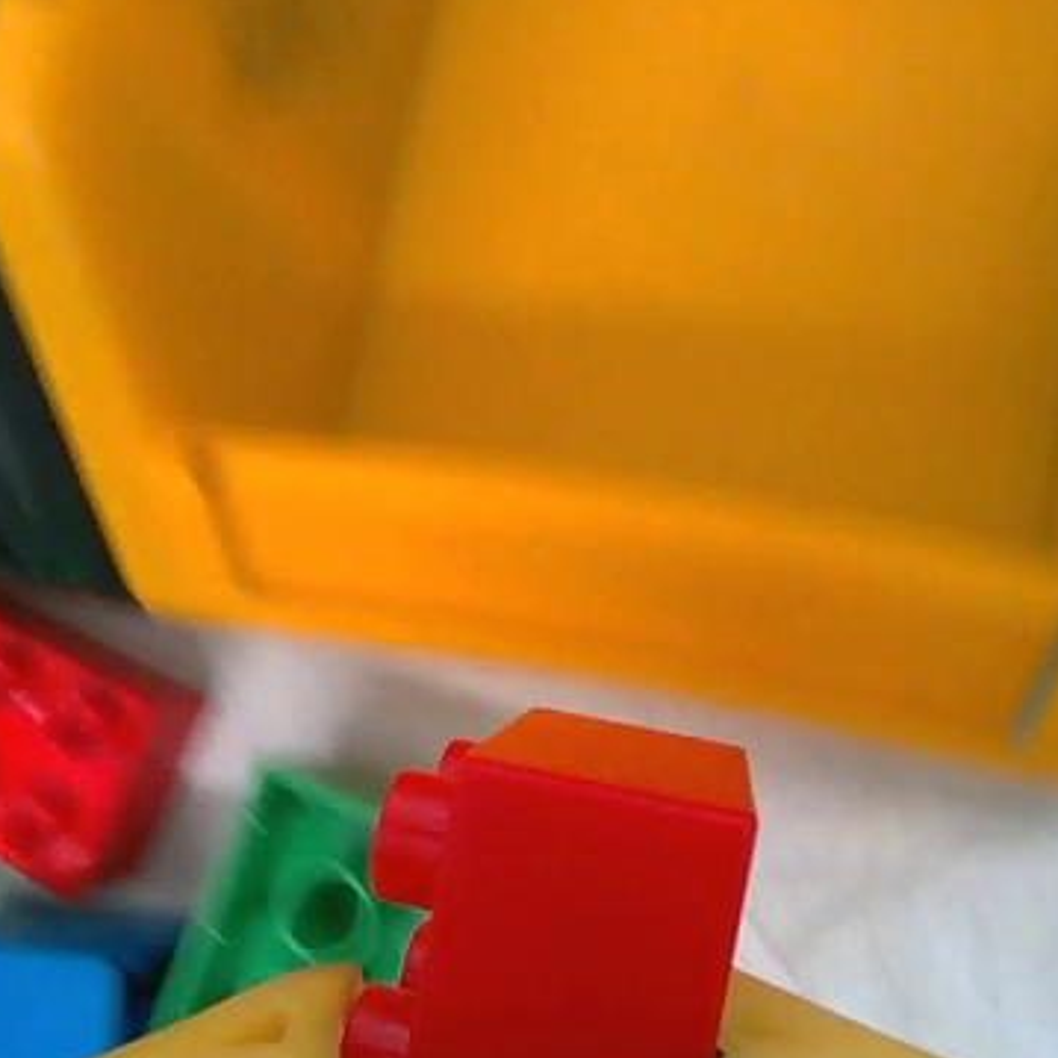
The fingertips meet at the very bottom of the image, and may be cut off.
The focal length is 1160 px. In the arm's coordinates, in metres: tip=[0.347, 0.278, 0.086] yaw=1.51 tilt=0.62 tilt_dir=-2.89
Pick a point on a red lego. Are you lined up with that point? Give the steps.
Red lego: pixel (564, 1009)
Going straight down, the gripper lands at: (508, 1036)
Error right in the picture ≈ 0.009 m
Error up in the picture ≈ 0.008 m
Picture right, in the arm's axes = (cos(yaw), sin(yaw)) = (cos(1.51), sin(1.51)) = (0.061, 0.998)
Picture up, in the arm's axes = (-sin(yaw), cos(yaw)) = (-0.998, 0.061)
Move = error right * picture right + error up * picture up = 0.009 * (0.061, 0.998) + 0.008 * (-0.998, 0.061) = (-0.007, 0.009) m
Target = tip + move = (0.347, 0.278) + (-0.007, 0.009) = (0.340, 0.287) m
Distance to move = sqrt((-0.007)^2 + 0.009^2) = 0.011 m
Lined up (within 0.02 m)? 0.011 < 0.02, so yes
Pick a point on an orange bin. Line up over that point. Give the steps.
Orange bin: pixel (682, 272)
Going straight down, the gripper lands at: (508, 1036)
Error right in the picture ≈ 0.012 m
Error up in the picture ≈ 0.091 m
Picture right, in the arm's axes = (cos(yaw), sin(yaw)) = (cos(1.51), sin(1.51)) = (0.061, 0.998)
Picture up, in the arm's axes = (-sin(yaw), cos(yaw)) = (-0.998, 0.061)
Move = error right * picture right + error up * picture up = 0.012 * (0.061, 0.998) + 0.091 * (-0.998, 0.061) = (-0.090, 0.018) m
Target = tip + move = (0.347, 0.278) + (-0.090, 0.018) = (0.257, 0.296) m
Distance to move = sqrt((-0.090)^2 + 0.018^2) = 0.092 m
Lined up to begin with (within 0.02 m)? 0.092 >= 0.02, so no
